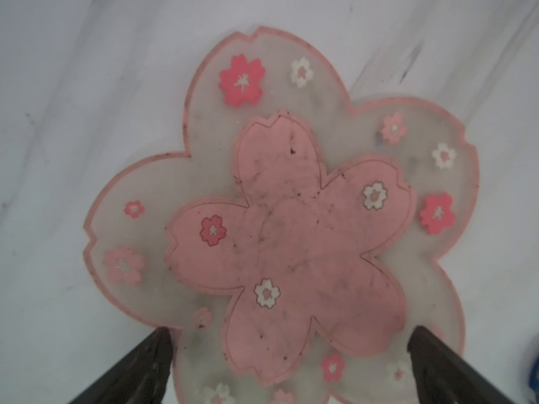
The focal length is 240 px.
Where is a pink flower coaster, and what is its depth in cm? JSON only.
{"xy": [294, 231], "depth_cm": 9.6}
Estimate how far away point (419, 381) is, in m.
0.089
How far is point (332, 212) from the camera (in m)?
0.096
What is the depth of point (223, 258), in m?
0.095
